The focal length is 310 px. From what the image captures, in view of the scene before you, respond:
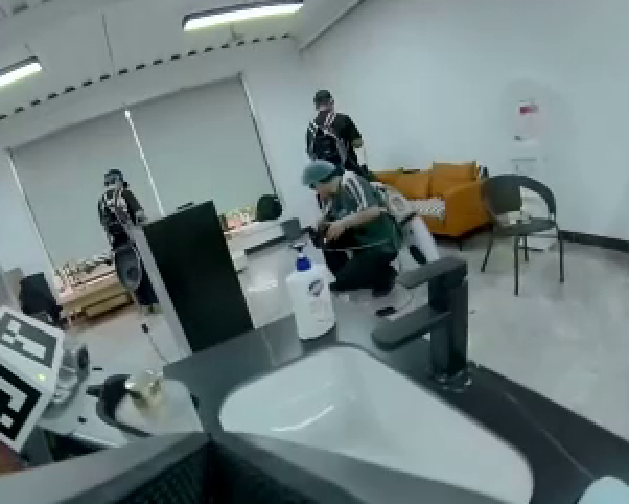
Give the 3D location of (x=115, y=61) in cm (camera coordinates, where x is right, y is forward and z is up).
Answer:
(-209.3, 285.1, 226.7)

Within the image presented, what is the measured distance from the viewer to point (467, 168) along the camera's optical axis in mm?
3022

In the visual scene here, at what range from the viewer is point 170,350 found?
2235mm

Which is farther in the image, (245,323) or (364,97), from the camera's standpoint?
(364,97)

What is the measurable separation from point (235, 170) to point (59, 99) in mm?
2559

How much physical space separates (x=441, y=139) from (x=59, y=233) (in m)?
4.713

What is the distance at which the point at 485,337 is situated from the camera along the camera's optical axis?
1718 millimetres

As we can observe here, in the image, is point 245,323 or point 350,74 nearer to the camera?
point 245,323

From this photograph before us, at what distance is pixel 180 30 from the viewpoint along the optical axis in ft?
9.410

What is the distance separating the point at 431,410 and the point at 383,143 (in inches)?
155.49

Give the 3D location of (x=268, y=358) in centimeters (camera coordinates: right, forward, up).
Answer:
(-8.8, 62.7, -22.0)

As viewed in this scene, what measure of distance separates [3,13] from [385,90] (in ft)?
12.268

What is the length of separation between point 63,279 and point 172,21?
341.2 centimetres

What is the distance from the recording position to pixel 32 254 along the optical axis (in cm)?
302.7

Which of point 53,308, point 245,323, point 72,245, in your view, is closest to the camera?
point 245,323

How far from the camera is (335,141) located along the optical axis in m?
3.118

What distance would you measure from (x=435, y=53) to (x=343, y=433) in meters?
3.515

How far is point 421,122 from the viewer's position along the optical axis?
3435mm

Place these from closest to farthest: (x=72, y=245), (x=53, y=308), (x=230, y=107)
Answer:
(x=53, y=308), (x=72, y=245), (x=230, y=107)

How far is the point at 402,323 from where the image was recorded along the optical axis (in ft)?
1.443

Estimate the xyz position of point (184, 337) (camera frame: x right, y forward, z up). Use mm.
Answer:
(-576, 1316, -394)

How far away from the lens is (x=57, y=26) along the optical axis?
149.6 centimetres

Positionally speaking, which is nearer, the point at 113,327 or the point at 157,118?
the point at 113,327
